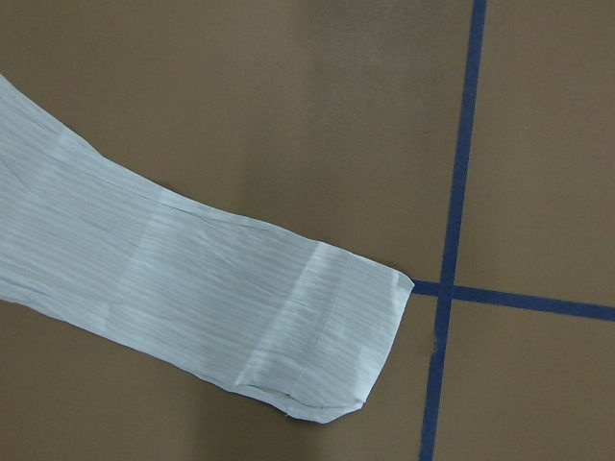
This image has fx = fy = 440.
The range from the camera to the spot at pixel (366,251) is 32.5 centimetres.
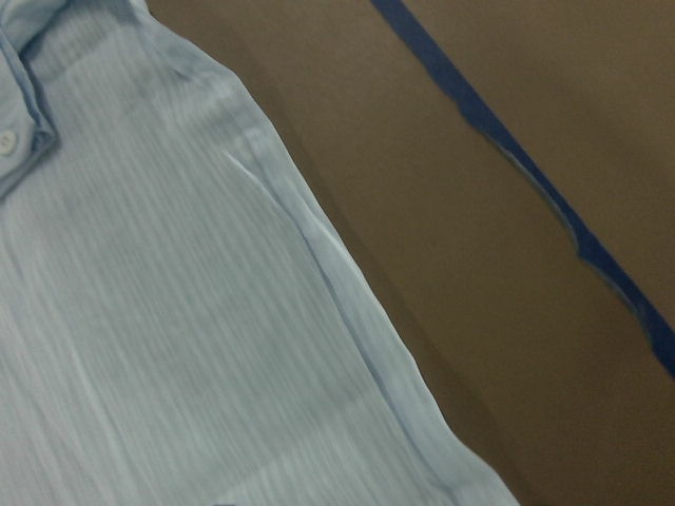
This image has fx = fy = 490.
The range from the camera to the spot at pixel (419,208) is 18.1 centimetres.
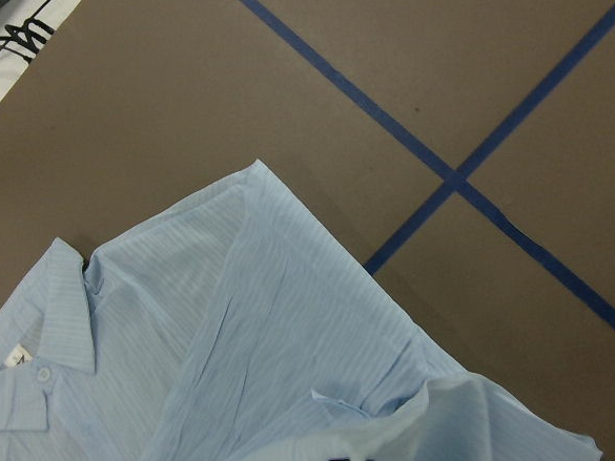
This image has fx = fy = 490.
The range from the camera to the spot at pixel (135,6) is 44.4 centimetres.
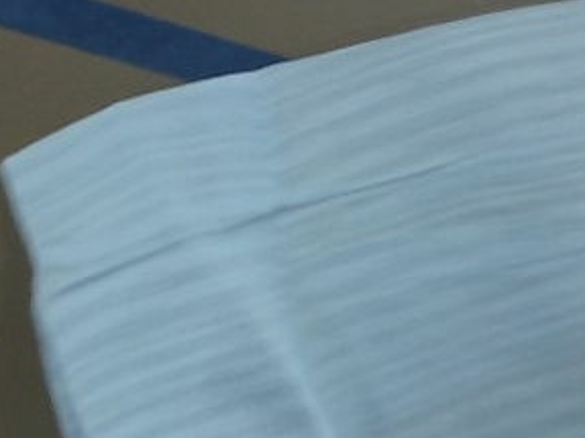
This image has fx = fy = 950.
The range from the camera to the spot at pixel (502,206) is 18.6 centimetres.
